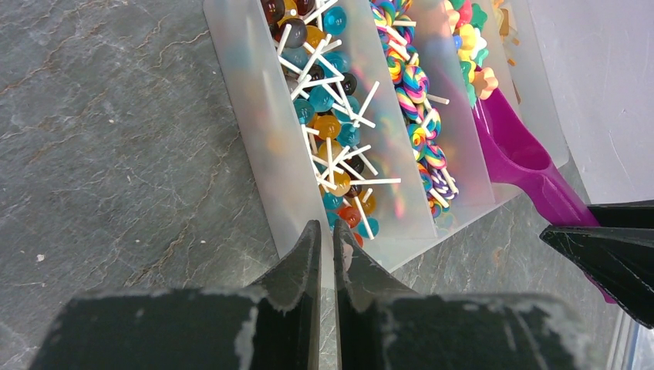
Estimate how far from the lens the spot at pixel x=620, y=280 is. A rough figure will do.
Approx. 9 in
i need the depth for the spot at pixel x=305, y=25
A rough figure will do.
Approx. 7 in
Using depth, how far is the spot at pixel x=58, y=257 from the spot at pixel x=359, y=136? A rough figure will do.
Approx. 6 in
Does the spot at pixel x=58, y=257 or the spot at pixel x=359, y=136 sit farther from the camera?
The spot at pixel x=359, y=136
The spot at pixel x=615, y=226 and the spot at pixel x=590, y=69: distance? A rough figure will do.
Approx. 12 in
